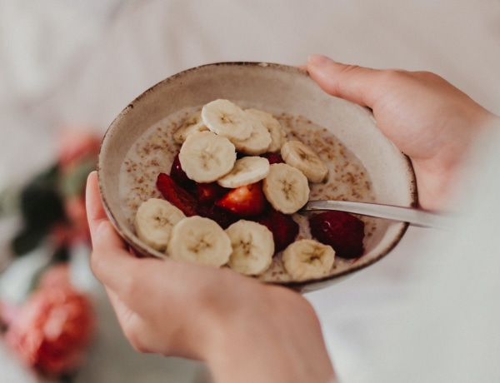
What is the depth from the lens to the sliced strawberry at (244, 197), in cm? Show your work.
Edges: (216, 204), (263, 192)
True span parallel to the image plane ≈ 2.5 cm
Span in the image = √((263 − 216)² + (204 − 192)²) = 49 px
Focal length ≈ 780 px
Distance from the camera = focal length × true span / span in the image = 780 × 2.5 / 49 = 39.8 cm
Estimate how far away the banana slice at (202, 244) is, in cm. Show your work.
Edges: (166, 248), (232, 248)
True span parallel to the image plane ≈ 3.2 cm
Span in the image = 232 − 166 = 66 px
Distance from the camera = focal length × true span / span in the image = 780 × 3.2 / 66 = 37.8 cm
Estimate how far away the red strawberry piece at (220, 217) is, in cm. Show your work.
Edges: (198, 203), (232, 223)
True span parallel to the image plane ≈ 2.0 cm
Span in the image = √((232 − 198)² + (223 − 203)²) = 39 px
Distance from the camera = focal length × true span / span in the image = 780 × 2.0 / 39 = 40.0 cm
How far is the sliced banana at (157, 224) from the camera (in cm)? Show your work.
Edges: (168, 202), (143, 242)
True span parallel to the image plane ≈ 2.3 cm
Span in the image = √((168 − 143)² + (242 − 202)²) = 47 px
Distance from the camera = focal length × true span / span in the image = 780 × 2.3 / 47 = 38.2 cm
